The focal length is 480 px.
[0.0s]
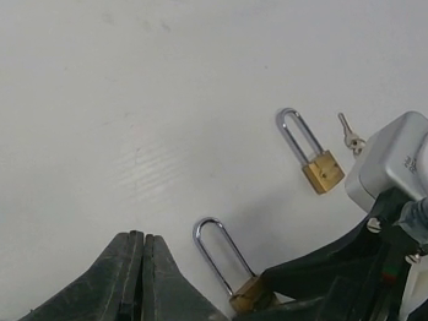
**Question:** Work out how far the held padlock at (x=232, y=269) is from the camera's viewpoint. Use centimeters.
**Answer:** 33.0

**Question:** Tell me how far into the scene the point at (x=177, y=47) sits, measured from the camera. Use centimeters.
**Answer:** 36.8

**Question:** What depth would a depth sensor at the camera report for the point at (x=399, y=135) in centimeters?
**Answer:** 19.8

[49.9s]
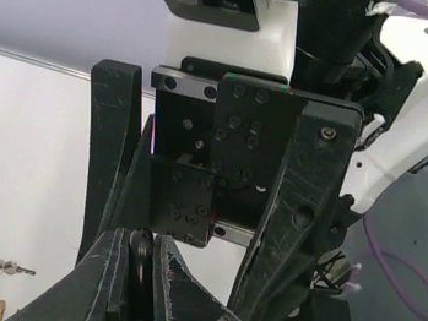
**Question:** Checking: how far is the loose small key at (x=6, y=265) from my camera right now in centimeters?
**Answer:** 50.2

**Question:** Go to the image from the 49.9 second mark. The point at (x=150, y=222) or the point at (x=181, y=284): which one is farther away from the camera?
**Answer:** point at (x=150, y=222)

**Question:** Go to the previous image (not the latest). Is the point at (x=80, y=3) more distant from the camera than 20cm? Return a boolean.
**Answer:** true

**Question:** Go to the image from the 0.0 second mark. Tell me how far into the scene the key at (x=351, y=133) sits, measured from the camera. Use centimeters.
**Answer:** 44.3

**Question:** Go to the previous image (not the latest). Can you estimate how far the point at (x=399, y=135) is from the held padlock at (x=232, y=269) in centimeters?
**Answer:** 16.8

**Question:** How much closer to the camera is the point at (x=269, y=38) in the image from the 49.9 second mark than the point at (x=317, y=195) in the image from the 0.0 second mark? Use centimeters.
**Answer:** 18.9

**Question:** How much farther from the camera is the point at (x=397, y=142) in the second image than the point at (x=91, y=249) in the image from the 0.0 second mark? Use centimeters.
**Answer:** 23.0

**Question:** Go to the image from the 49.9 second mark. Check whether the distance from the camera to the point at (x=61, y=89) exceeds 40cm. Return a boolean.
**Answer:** true

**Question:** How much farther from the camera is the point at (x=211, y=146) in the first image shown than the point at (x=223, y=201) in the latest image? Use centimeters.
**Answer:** 10.3

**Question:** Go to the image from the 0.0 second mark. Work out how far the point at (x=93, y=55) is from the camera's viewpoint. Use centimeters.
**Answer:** 32.5

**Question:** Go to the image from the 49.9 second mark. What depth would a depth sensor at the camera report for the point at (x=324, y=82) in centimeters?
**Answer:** 26.4

